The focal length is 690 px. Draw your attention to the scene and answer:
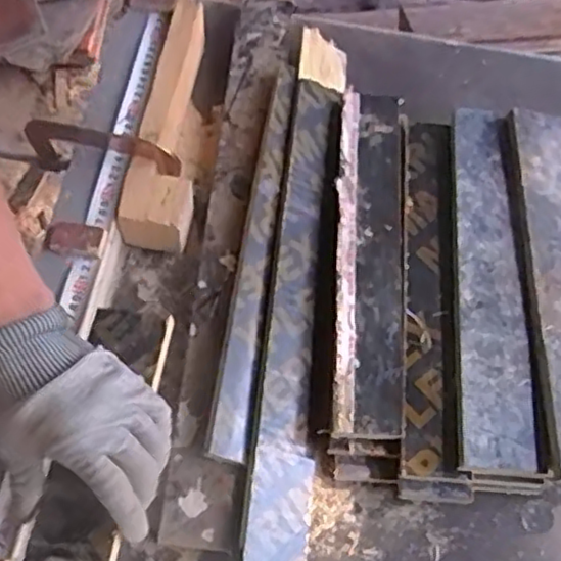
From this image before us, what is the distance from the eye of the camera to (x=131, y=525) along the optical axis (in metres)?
0.45

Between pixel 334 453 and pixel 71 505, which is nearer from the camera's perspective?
pixel 71 505

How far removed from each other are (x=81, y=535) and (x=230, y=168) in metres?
0.41

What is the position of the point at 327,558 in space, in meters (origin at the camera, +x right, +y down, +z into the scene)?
(0.041, 0.243, 0.576)

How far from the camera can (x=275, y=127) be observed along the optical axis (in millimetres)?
731

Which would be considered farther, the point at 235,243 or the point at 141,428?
the point at 235,243

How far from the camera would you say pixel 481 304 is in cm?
63.7

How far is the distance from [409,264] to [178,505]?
0.31 metres

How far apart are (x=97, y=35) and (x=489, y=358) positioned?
4.499ft

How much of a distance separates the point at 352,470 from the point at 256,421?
97mm

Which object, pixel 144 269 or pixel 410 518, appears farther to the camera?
pixel 144 269

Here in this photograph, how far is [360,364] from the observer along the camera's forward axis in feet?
2.02

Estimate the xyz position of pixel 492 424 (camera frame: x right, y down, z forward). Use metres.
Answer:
(0.181, 0.123, 0.581)

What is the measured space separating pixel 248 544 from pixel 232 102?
18.23 inches

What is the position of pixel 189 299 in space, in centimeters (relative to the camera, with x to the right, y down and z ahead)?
(-8.9, 2.0, 67.0)

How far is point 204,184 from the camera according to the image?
0.73 metres

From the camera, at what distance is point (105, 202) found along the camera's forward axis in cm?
65.8

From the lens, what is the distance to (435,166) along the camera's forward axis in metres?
0.71

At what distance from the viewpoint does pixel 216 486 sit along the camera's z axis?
57.9 cm

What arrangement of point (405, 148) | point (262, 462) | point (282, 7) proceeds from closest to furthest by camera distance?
point (262, 462) → point (405, 148) → point (282, 7)

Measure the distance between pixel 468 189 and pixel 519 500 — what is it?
0.983 feet

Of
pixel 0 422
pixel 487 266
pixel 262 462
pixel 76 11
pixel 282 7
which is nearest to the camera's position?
pixel 0 422

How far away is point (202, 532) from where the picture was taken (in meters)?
0.56
